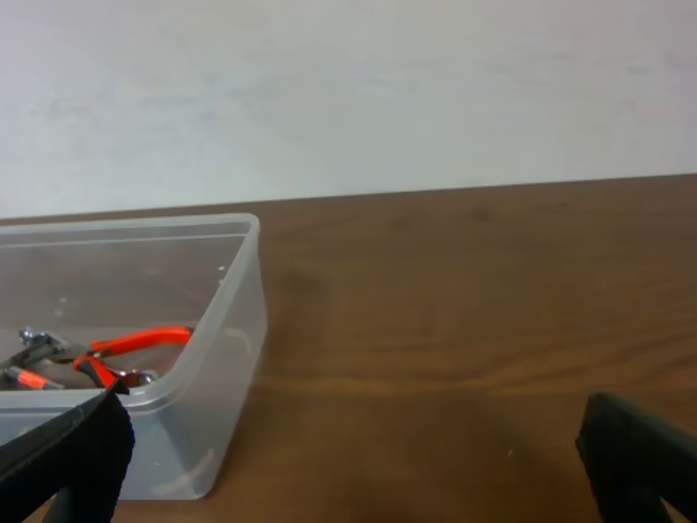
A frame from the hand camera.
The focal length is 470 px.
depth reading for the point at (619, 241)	46 cm
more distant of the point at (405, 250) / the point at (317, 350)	the point at (405, 250)
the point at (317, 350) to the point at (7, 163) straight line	54 cm
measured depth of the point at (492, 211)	55 cm
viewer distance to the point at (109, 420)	9 cm
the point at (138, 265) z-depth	38 cm
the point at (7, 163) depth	63 cm
